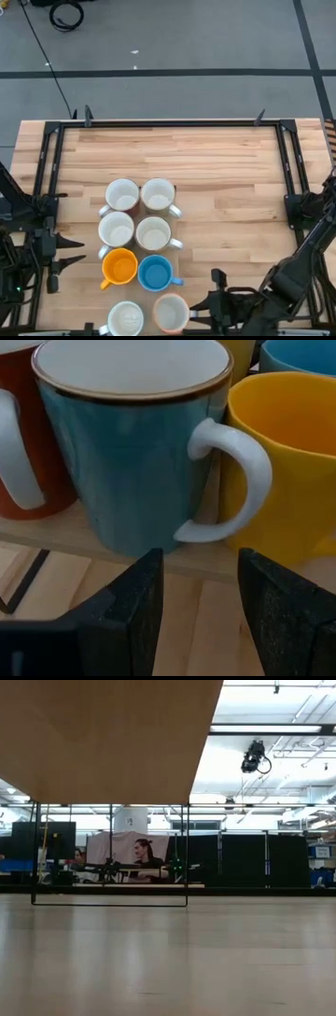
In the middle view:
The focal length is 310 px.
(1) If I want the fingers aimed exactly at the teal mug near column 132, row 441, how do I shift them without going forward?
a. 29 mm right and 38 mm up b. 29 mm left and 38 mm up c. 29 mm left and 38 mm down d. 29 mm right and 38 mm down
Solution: b.
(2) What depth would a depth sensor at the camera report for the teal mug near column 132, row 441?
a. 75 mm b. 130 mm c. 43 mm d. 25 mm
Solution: b.
